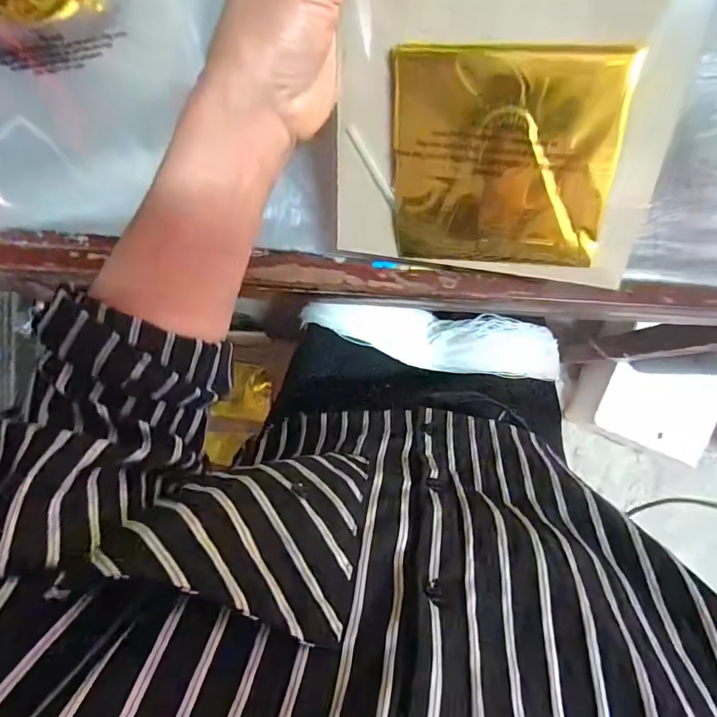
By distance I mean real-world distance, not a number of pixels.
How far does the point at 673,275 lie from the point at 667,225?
4.5cm

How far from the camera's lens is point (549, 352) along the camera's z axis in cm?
56.8

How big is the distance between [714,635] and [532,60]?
1.013 ft

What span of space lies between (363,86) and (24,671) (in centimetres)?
32.7

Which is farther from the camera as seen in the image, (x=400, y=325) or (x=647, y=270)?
(x=400, y=325)

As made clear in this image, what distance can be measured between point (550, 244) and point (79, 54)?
403 millimetres

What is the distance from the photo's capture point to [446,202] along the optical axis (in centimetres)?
30.2

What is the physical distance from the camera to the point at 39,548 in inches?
8.22

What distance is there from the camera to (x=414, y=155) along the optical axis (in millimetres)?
294

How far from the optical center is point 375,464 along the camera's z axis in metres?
0.300

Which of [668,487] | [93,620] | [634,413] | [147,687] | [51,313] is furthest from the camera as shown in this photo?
[668,487]

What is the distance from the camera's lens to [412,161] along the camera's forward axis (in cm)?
29.6

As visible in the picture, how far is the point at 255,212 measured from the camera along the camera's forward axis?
11.49 inches

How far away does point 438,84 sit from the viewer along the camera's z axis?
274 millimetres

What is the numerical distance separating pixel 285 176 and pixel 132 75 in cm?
15.4

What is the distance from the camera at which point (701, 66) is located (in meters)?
0.381

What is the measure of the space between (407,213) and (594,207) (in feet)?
0.381

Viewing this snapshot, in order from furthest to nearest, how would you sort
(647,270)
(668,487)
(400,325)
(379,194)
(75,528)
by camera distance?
(668,487) → (400,325) → (647,270) → (379,194) → (75,528)

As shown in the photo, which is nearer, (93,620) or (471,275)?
(93,620)

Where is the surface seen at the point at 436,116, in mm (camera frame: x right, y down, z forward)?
(48, -141, 282)

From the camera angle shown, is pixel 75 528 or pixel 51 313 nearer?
pixel 75 528

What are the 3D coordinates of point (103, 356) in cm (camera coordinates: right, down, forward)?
(-13.6, 0.0, 26.0)

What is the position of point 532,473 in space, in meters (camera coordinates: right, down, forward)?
(0.122, 0.081, 0.306)
